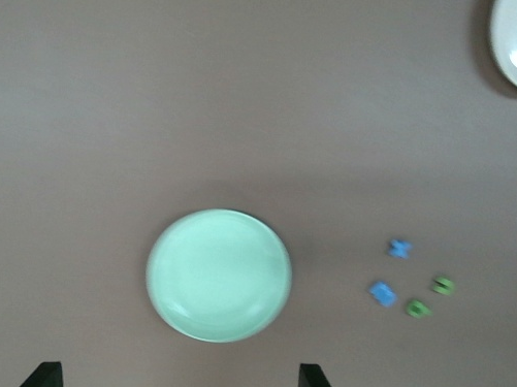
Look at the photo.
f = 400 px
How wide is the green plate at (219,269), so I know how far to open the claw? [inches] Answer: 8.1 inches
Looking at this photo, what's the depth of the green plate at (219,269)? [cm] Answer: 59.3 centimeters
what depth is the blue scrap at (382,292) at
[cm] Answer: 61.6 centimeters
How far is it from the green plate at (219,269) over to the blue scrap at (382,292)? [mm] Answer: 257 millimeters
